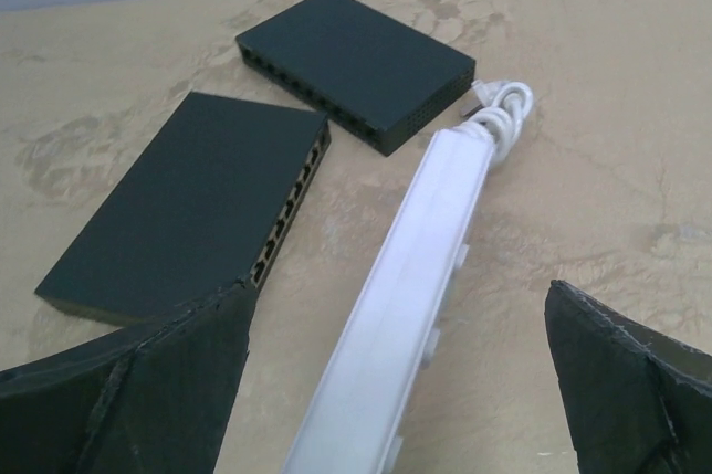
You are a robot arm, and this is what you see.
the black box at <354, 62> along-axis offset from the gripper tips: 0.232 m
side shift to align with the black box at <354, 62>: 0.043 m left
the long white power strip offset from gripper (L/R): 0.016 m left
